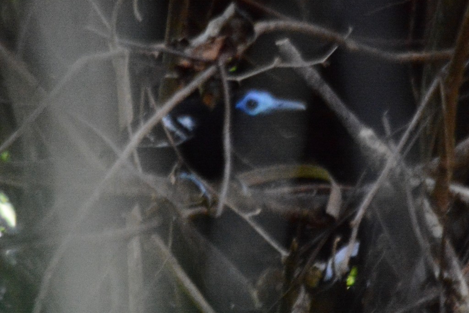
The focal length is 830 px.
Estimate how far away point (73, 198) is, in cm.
48.1
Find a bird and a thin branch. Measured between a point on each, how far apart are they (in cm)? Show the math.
Bird: pixel (209, 127), depth ~ 52.5 cm
Thin branch: pixel (346, 41), depth ~ 51.5 cm
Gap in the image plane ~ 10.1 cm
Depth gap = 52.5 - 51.5 = 1.0 cm
Straight-line distance = sqrt(gap in the image plane**2 + depth gap**2) = sqrt(10.1**2 + 1.0**2) = 10.1 cm
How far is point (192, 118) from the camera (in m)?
0.521
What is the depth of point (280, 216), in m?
0.521
